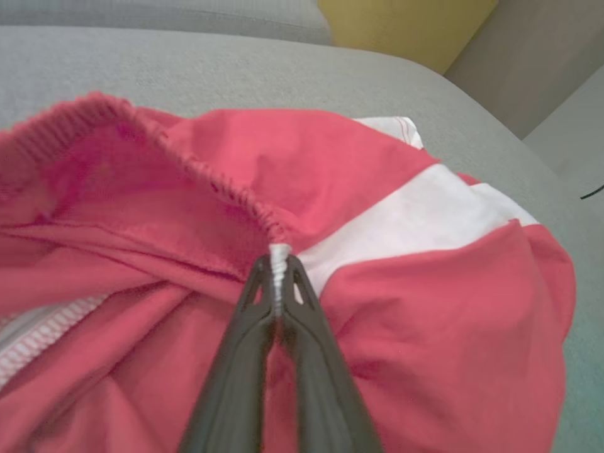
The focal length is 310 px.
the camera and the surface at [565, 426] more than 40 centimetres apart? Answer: No.
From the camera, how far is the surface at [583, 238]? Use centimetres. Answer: Estimated at 35.7 centimetres.
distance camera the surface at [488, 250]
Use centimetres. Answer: I'd estimate 12.4 centimetres.
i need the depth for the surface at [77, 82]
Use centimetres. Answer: Roughly 17.4 centimetres.
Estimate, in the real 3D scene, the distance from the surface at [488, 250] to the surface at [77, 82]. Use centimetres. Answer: roughly 23.4 centimetres
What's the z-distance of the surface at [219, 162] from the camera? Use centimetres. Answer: It's roughly 12.3 centimetres from the lens.
